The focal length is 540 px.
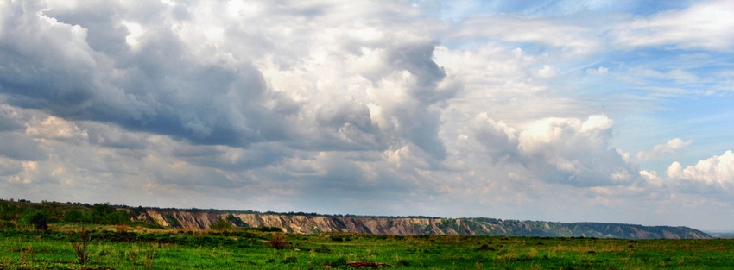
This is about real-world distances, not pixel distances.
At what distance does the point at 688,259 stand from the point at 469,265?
22.2 m

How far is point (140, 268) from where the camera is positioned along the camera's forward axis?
32219mm

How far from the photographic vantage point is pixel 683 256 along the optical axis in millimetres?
50781

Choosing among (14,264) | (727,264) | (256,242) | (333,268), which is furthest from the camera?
(256,242)

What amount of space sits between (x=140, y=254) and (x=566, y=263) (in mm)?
32981

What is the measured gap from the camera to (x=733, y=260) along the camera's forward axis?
46.5m

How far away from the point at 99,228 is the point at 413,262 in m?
56.8

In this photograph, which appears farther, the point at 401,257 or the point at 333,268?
the point at 401,257

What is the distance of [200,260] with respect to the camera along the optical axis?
38562mm

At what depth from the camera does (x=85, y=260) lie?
33375 mm

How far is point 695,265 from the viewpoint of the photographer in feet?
142

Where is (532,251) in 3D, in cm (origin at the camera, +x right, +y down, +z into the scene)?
(1608, 1133, 5225)

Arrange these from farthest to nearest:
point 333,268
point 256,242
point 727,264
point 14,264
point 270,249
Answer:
point 256,242, point 270,249, point 727,264, point 333,268, point 14,264

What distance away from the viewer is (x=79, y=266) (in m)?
30.7

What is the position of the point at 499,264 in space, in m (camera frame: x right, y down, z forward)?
(10.24, 10.01, 41.53)

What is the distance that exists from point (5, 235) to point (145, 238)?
1359 cm

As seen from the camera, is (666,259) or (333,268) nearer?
(333,268)

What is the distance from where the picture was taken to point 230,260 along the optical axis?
132 feet

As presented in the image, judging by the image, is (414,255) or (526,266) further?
(414,255)

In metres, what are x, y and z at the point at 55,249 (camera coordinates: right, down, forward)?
(-24.85, 9.17, 42.91)

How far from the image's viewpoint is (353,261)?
40438mm

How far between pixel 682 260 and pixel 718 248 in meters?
25.9

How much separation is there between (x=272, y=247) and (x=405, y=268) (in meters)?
25.3
